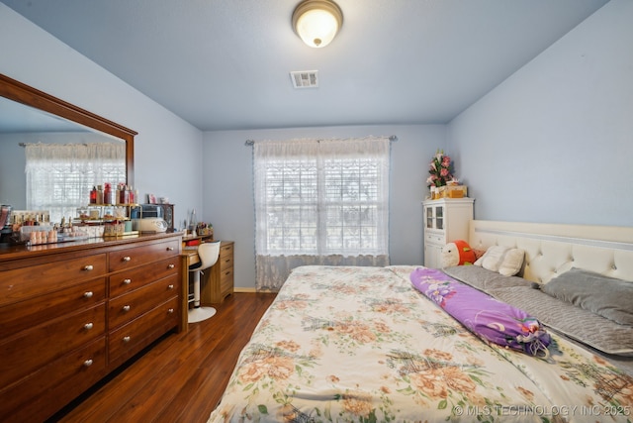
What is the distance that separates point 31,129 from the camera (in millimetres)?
1538

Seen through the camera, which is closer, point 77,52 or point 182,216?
point 77,52

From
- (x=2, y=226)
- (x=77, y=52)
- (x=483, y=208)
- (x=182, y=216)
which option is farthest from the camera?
(x=182, y=216)

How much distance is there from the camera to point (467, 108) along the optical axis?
282cm

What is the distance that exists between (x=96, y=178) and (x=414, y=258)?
393 centimetres

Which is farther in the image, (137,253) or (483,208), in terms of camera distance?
(483,208)

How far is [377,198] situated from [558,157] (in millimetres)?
1911

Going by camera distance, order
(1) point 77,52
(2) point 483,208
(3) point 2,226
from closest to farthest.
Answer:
1. (3) point 2,226
2. (1) point 77,52
3. (2) point 483,208

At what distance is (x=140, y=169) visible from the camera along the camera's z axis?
2.41 meters

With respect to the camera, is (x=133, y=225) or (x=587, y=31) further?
(x=133, y=225)

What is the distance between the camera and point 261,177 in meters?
3.44

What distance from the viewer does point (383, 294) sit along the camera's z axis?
5.51 ft

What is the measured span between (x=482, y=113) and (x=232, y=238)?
381 cm

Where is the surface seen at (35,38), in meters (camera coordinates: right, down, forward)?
(-2.00, -1.23, 1.54)

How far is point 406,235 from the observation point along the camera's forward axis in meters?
3.37

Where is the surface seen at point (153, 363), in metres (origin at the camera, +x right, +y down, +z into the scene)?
(-1.34, 1.25, 1.79)

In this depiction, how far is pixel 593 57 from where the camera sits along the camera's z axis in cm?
147

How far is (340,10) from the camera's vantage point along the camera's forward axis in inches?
56.2

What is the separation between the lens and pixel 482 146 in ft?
8.48

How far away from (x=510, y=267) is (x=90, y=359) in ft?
10.6

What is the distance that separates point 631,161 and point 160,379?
3.46 m

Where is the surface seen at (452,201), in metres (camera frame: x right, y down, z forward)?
(1.69, -0.12, 2.70)

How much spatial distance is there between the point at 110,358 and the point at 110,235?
96 centimetres
